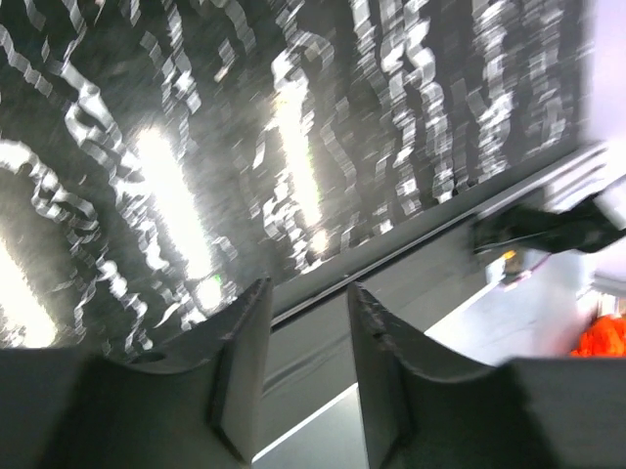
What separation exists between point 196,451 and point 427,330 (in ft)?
1.604

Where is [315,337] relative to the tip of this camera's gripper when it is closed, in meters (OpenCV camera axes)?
(0.003, 0.087, 0.258)

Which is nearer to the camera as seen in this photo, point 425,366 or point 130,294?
point 425,366

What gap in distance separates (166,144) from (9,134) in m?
0.095

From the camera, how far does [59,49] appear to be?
0.241m

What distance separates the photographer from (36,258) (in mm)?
257

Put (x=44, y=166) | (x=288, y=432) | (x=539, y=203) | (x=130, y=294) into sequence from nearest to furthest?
(x=44, y=166) → (x=130, y=294) → (x=288, y=432) → (x=539, y=203)

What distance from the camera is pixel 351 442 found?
48.2 centimetres

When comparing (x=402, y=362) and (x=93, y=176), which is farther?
(x=93, y=176)

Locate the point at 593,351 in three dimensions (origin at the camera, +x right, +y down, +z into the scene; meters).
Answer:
(0.604, 0.245, 0.816)

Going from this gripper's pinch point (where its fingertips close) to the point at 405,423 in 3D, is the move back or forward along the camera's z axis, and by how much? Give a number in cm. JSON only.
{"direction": "back", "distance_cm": 8.8}

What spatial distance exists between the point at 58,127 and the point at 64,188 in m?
0.040

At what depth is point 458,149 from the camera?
1.571 feet

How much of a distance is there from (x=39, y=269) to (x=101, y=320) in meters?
0.057

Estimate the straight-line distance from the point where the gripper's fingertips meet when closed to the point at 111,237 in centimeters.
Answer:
19.9

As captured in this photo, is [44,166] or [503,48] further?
[503,48]

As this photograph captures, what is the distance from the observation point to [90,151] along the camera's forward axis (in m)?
0.262

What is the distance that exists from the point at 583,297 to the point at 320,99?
2.507 ft

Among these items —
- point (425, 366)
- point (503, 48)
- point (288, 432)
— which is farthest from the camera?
point (503, 48)

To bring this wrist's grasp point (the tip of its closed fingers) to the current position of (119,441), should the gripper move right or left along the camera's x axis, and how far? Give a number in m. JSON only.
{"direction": "left", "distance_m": 0.019}

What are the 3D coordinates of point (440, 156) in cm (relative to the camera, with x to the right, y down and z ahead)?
(15.4, -9.9, 46.3)

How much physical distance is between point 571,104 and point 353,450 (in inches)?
24.70

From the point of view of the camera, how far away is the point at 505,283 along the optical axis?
1.987 feet

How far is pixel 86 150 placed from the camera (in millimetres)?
261

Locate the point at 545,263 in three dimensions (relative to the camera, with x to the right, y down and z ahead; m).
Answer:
(0.410, 0.045, 0.672)

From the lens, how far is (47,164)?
25.0 cm

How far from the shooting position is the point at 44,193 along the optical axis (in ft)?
0.828
